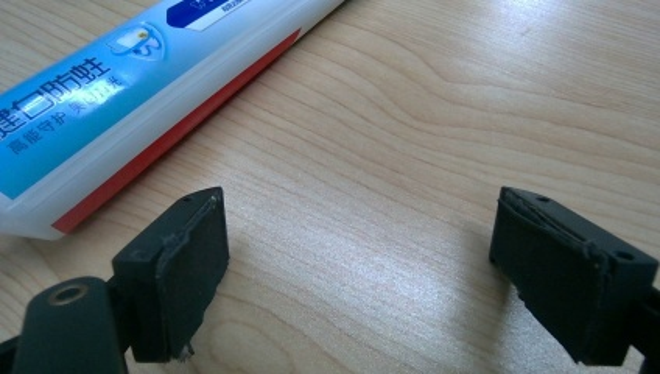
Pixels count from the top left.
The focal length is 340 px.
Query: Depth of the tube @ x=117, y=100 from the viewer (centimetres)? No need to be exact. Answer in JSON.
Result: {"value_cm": 10}
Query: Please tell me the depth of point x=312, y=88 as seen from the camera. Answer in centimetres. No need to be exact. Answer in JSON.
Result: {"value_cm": 14}
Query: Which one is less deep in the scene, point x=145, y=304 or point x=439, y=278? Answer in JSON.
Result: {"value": "point x=145, y=304"}
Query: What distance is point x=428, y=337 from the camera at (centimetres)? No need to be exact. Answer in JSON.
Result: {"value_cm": 9}
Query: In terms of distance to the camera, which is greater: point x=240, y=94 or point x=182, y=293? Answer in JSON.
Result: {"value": "point x=240, y=94"}
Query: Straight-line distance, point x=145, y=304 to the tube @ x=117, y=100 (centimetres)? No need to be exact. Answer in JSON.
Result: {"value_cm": 6}
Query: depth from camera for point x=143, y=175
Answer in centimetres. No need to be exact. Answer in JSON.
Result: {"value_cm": 12}
